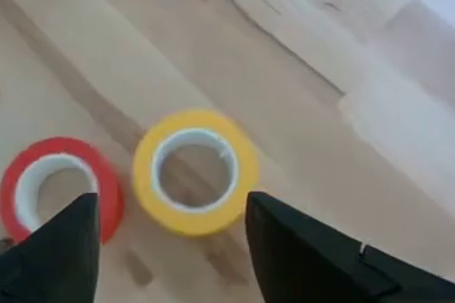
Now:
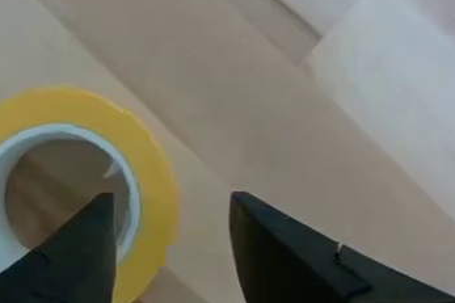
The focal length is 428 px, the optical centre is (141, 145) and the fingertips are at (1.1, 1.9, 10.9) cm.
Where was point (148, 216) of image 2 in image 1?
[242, 179]
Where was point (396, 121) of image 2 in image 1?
[399, 146]
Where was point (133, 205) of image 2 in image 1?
[235, 169]
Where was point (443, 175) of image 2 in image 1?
[434, 182]
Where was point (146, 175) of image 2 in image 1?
[242, 153]
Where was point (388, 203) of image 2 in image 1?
[394, 197]
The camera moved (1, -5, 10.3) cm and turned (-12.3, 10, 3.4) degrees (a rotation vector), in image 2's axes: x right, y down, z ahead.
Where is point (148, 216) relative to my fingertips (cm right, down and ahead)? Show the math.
Same point in image 1: (242, 179)
Lens distortion: small
Without the rotation = (242, 179) rotated by (12.3, -10, -3.4) degrees = (165, 83)
Parallax in y = 83 - 216 = -133 px
Pixels from centre = 83 - 145 = -62 px
Depth = (focal length * move down - pixels from centre * move ahead) / parallax = (428 * (-5) - (-62) * 10.3) / (-133) = (-2140 - (-638.6)) / (-133) = -1501.4 / (-133) = 11.3 cm
Right of the camera = (x - centre x) * depth / focal length = (148 - 141) * 11.3 / 428 = 0.2 cm
Down from the camera = (y - centre y) * depth / focal length = (216 - 145) * 11.3 / 428 = 1.9 cm
Offset = (right, down, depth) - fingertips = (0.2, 1.9, 11.3) - (1.1, 1.9, 10.9) = (-0.9, 0.0, 0.4) cm
Between the fingers? yes
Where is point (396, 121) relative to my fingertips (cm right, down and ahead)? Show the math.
Same point in image 1: (399, 146)
Lens distortion: small
Without the rotation = (399, 146) rotated by (12.3, -10, -3.4) degrees = (308, 44)
Parallax in x = 308 - 396 = -88 px
Pixels from centre = 308 - 141 = 167 px
Depth = (focal length * move right - pixels from centre * move ahead) / parallax = (428 * 1 - 167 * 10.3) / (-88) = (428 - 1720.1) / (-88) = -1292.1 / (-88) = 14.7 cm
Right of the camera ≈ 8.9 cm
Down from the camera ≈ -0.9 cm
Offset = (right, down, depth) - fingertips = (8.9, -0.9, 14.7) - (1.1, 1.9, 10.9) = (7.8, -2.8, 3.8) cm
Between the fingers? no
